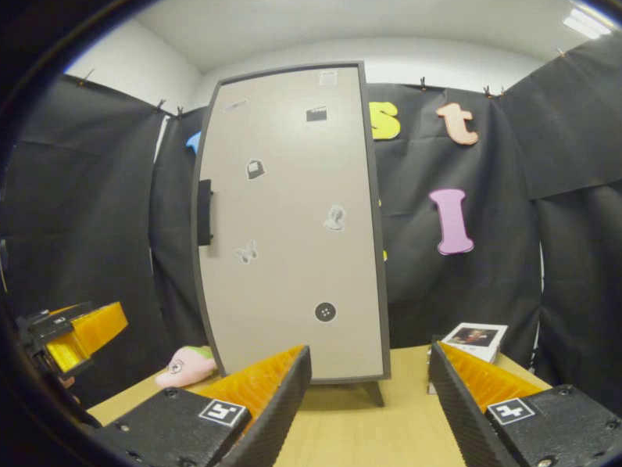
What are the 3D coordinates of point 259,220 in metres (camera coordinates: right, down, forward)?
(-0.103, -0.029, 0.492)

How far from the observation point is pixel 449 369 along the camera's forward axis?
0.091 m

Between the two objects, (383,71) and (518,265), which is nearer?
(518,265)

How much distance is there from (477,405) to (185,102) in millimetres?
2056

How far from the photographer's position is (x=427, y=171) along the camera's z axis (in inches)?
37.29

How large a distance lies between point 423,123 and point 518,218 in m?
0.665

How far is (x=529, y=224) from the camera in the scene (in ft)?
2.622

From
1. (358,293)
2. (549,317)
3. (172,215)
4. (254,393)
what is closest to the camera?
(254,393)

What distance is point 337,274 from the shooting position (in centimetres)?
46.3

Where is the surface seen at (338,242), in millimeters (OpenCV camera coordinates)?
(52, 20, 466)

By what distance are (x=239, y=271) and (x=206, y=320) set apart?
159mm

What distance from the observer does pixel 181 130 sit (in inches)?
48.29

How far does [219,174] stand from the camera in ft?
1.692

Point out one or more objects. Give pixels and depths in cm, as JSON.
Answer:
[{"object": "cabinet door", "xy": [290, 222], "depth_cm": 48.3}]

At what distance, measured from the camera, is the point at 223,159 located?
518 millimetres

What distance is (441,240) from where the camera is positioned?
2.990ft

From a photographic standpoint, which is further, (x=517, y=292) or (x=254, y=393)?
(x=517, y=292)

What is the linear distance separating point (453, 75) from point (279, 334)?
1.637 metres
